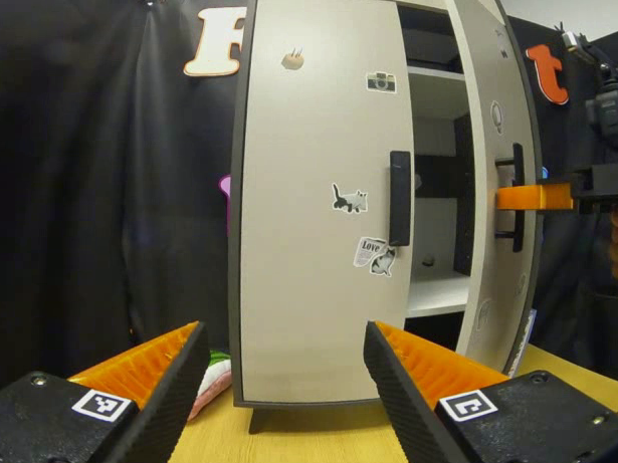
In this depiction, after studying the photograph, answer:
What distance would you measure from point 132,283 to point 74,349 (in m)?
0.314

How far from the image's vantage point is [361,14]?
1.371 ft

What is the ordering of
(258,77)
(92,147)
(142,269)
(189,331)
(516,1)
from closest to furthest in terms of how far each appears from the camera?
(189,331), (258,77), (92,147), (142,269), (516,1)

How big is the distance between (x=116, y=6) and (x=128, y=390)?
0.983m

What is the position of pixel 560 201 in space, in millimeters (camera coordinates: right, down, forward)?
(178, -15, 176)

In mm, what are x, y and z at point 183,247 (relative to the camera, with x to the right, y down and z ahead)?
(-346, 59, 847)

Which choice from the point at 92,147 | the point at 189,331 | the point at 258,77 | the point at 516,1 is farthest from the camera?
the point at 516,1

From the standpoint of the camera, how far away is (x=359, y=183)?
0.444m

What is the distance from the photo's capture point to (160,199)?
2.694 feet

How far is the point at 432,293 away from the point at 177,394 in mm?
567

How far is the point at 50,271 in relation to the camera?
20.28 inches

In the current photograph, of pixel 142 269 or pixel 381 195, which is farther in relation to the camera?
pixel 142 269

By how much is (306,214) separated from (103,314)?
2.232 feet

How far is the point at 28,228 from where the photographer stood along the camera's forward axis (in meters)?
0.442

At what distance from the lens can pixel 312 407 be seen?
0.497 m

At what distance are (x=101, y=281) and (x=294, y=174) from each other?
0.655 meters

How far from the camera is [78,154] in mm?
589

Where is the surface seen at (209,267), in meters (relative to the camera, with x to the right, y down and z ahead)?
(-0.273, 0.120, 0.861)

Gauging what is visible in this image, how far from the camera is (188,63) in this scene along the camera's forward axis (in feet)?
2.532

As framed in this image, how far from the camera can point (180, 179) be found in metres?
0.818

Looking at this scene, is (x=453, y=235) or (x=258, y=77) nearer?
(x=258, y=77)

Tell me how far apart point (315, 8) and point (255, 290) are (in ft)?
1.715

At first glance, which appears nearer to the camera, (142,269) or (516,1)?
(142,269)
